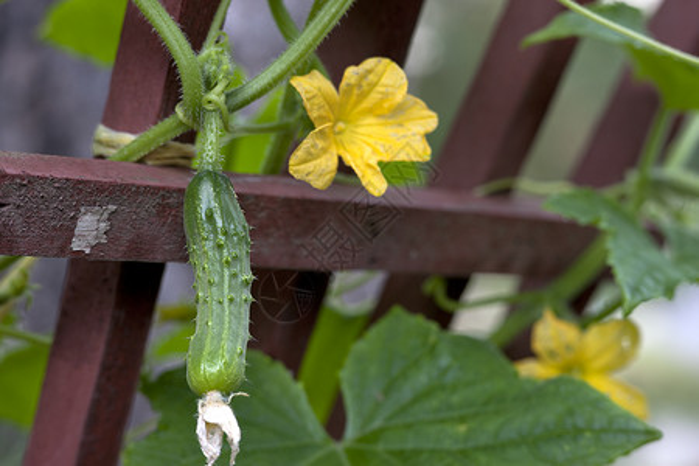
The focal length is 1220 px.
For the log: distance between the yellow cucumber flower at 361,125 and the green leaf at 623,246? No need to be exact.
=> 0.13 m
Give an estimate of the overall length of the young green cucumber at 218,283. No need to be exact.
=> 0.06 m
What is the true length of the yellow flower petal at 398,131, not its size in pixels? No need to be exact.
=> 0.03 m
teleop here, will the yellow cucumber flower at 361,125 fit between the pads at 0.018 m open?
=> No
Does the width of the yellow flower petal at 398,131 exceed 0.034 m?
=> No
